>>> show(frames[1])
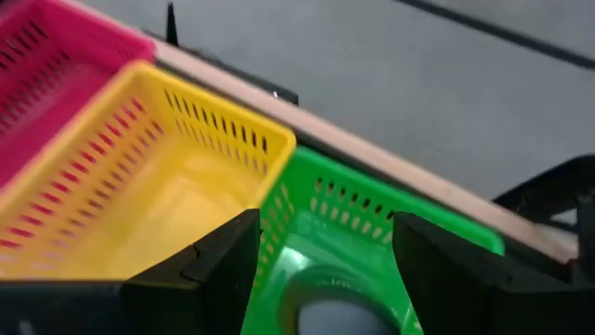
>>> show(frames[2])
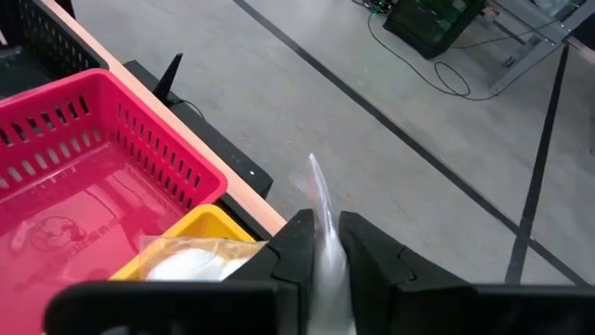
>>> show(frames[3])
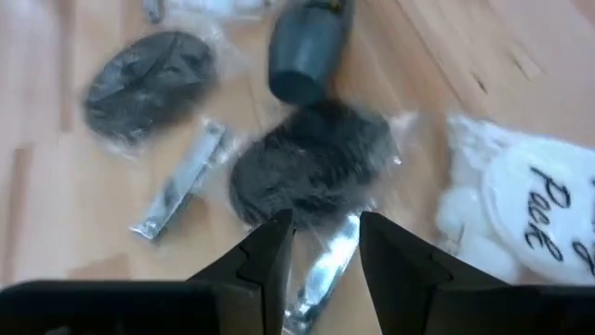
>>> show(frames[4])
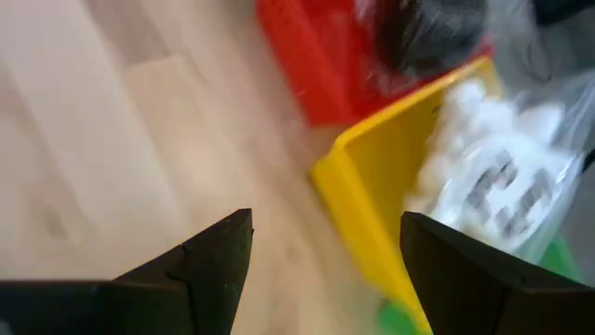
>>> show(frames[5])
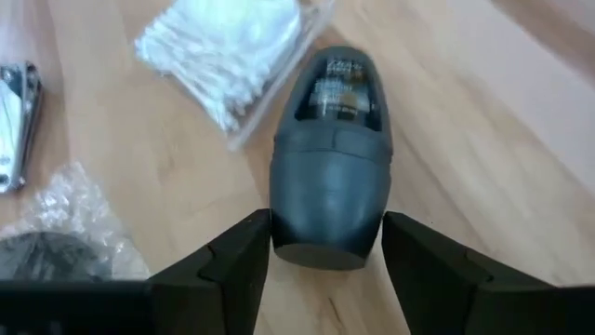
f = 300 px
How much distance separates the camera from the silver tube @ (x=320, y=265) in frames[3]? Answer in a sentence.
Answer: The depth is 154 mm.
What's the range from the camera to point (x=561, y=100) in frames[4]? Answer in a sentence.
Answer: It's roughly 196 mm from the lens.
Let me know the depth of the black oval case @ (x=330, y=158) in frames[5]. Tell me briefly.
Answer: Estimated at 99 mm.
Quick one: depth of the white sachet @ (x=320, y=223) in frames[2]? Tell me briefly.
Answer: Approximately 97 mm.
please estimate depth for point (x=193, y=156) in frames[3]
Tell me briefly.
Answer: About 190 mm from the camera.
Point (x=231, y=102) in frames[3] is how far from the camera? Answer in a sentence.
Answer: Its depth is about 206 mm.
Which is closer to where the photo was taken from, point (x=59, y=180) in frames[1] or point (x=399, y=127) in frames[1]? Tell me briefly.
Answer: Looks like point (x=59, y=180) in frames[1].
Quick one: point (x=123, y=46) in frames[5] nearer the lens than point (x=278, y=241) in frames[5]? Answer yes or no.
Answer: no
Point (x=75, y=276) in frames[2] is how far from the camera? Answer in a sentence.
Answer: The camera is 172 mm from point (x=75, y=276) in frames[2].
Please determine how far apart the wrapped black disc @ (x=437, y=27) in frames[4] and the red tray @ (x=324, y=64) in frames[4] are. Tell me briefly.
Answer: Best guess: 98 mm.
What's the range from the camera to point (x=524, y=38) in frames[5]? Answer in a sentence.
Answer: I'd say 171 mm.
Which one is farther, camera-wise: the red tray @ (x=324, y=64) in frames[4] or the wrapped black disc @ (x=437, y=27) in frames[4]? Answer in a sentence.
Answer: That would be the wrapped black disc.
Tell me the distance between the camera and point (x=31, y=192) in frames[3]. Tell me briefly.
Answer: About 201 mm from the camera.
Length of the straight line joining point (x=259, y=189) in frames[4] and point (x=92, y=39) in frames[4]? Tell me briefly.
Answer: Straight line: 123 mm.
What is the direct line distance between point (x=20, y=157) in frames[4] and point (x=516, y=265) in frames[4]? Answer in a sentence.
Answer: They're about 195 mm apart.
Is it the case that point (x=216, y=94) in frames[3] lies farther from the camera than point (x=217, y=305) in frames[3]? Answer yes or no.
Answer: yes
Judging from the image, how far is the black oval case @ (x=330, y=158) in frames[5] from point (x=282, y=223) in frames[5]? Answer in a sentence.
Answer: The distance is about 27 mm.
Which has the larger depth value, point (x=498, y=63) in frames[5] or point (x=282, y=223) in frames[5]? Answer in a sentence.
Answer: Point (x=498, y=63) in frames[5] is deeper.
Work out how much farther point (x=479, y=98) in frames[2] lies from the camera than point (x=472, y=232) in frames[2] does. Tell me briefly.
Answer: Just about 786 mm.
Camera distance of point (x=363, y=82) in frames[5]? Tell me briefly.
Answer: Depth: 118 mm.
